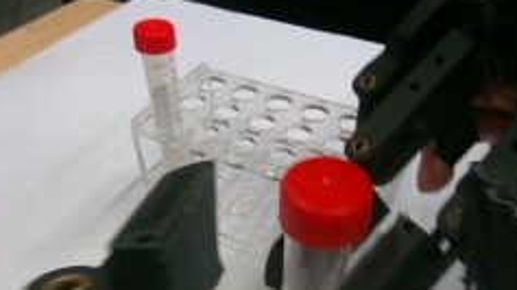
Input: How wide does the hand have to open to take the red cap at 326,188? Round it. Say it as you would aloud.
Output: Two centimetres.
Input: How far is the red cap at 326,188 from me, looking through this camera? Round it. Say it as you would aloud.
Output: Eleven centimetres.
